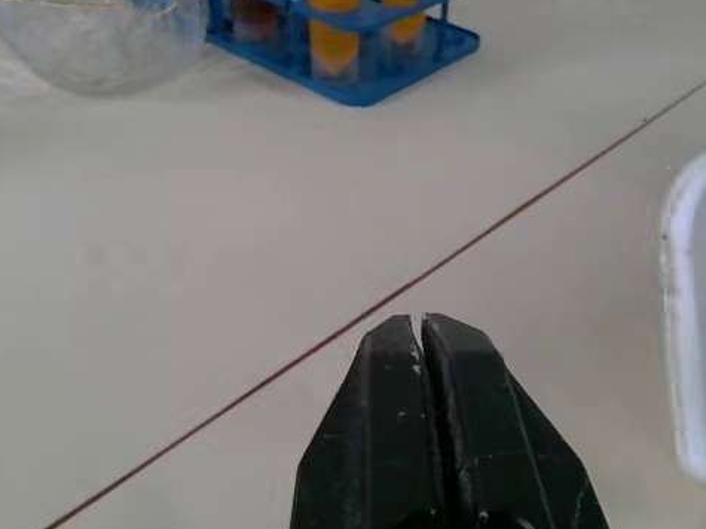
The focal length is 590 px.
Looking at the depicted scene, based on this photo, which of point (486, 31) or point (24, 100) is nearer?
point (24, 100)

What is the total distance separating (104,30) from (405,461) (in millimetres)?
343

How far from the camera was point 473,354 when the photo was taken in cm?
7.6

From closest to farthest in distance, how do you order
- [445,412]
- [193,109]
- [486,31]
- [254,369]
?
[445,412] → [254,369] → [193,109] → [486,31]

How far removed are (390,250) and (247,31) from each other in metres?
0.198

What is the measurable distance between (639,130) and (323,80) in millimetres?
176

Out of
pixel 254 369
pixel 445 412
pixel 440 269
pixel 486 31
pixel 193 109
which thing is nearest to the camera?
pixel 445 412

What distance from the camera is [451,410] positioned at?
68 millimetres

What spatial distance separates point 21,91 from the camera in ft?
1.090

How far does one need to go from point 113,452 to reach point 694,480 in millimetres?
168

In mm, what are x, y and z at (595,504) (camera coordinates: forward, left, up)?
(59, -25, -25)

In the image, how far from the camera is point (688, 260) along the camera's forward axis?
0.124 metres

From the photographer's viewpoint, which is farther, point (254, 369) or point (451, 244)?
point (451, 244)

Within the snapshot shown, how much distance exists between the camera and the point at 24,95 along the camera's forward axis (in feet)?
1.077

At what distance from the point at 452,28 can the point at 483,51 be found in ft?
0.091

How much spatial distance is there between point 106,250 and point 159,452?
0.320 feet

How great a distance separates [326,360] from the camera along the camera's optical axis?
0.653ft

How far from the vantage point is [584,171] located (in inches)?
11.14

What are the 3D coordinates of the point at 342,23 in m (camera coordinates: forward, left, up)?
(0.320, 0.006, 0.129)

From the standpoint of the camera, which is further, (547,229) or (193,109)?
(193,109)

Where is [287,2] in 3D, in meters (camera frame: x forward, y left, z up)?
(0.329, 0.036, 0.144)

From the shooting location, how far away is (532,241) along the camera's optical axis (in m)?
0.244

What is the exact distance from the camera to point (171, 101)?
330mm
